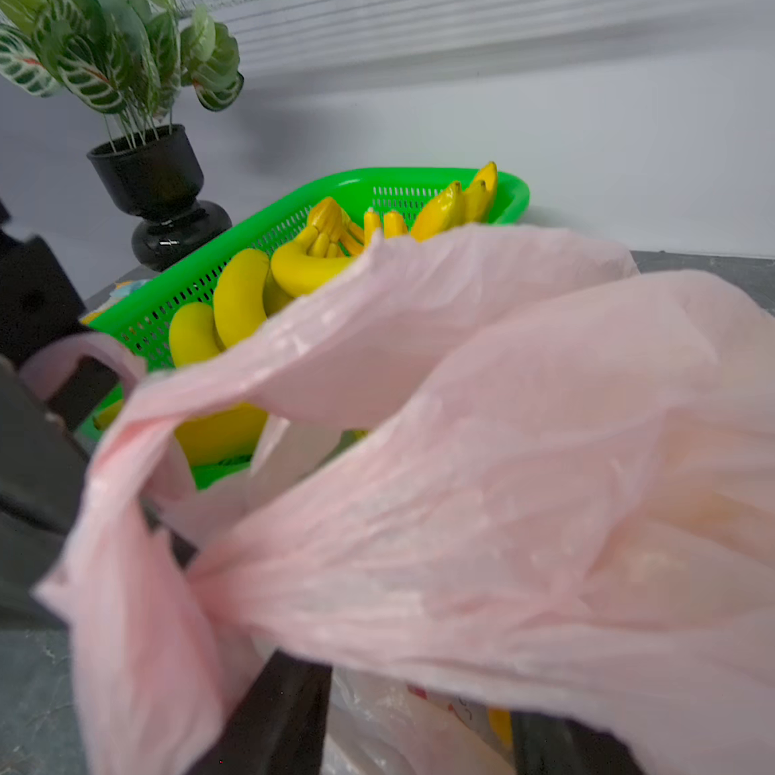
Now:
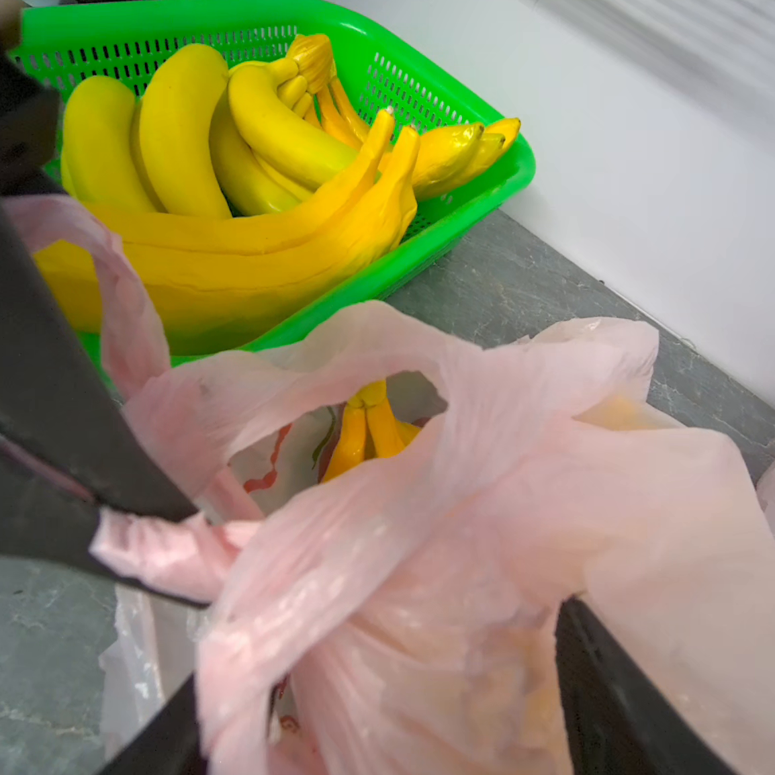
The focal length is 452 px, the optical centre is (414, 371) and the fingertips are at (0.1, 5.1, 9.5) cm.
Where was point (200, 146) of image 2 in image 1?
[257, 313]
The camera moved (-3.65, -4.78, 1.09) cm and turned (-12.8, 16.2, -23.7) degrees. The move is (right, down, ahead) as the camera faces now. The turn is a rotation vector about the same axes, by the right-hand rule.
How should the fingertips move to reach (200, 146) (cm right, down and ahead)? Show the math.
Match in image 1: (257, 313)
Lens distortion: small, but non-square pixels can throw off triangulation
Estimated depth ≈ 25.9 cm
Right of the camera ≈ -12.3 cm
Down from the camera ≈ -12.0 cm
From the fingertips = (right, down, depth) − fingertips = (-12.3, -12.0, 25.9) − (0.1, 5.1, 9.5) = (-12.4, -17.1, 16.4) cm
Is that point where the fingertips would close? no
